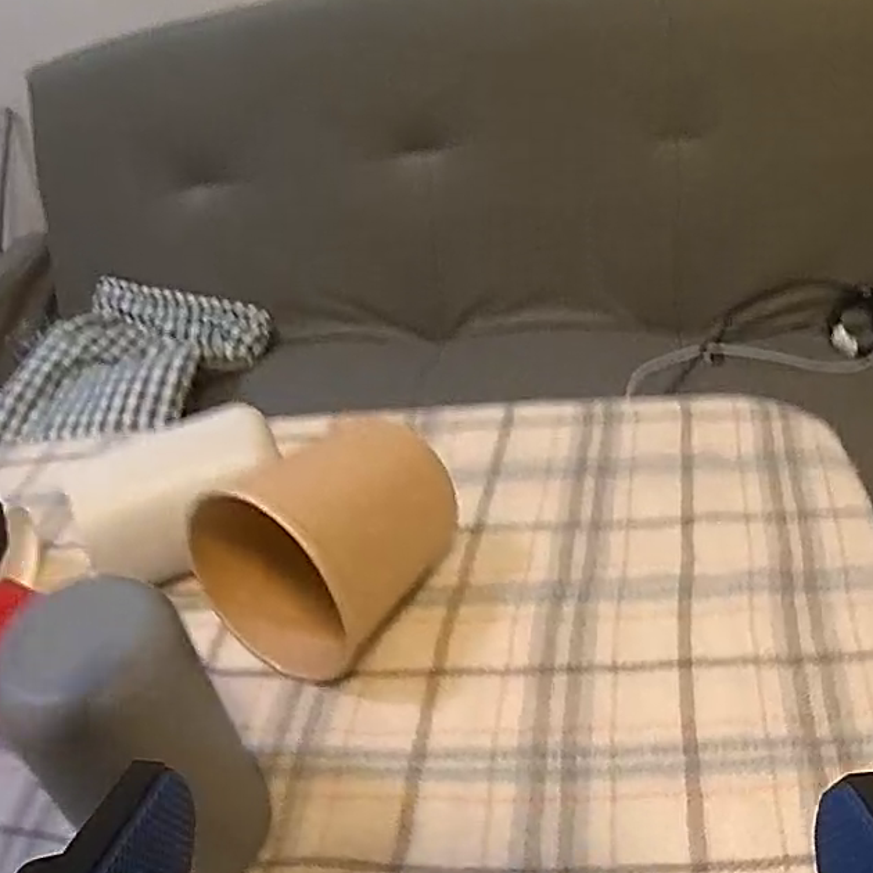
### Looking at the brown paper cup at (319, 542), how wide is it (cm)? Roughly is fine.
7

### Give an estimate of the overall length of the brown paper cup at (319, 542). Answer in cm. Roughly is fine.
12

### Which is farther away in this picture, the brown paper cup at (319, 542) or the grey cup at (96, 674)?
brown paper cup

